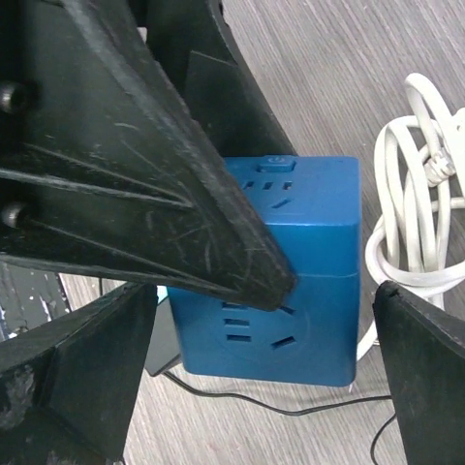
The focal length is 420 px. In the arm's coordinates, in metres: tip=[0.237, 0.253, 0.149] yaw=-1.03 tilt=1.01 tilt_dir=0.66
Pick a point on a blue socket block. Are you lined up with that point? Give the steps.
Blue socket block: pixel (290, 344)
Where the gripper would land if it went straight down: (263, 288)
Error right in the image ~ 0.012 m
Error up in the image ~ -0.017 m
Image right, in the arm's axes = (cos(yaw), sin(yaw)) = (cos(-1.03), sin(-1.03)) = (0.515, -0.857)
Image up, in the arm's axes = (-sin(yaw), cos(yaw)) = (0.857, 0.515)
Move = error right * image right + error up * image up = 0.012 * (0.515, -0.857) + (-0.017) * (0.857, 0.515) = (-0.008, -0.019) m
Target = tip + move = (0.237, 0.253) + (-0.008, -0.019) = (0.229, 0.234) m
Distance to move = sqrt((-0.008)**2 + (-0.019)**2) = 0.021 m
Lined up (within 0.02 m)? 0.021 >= 0.02, so no
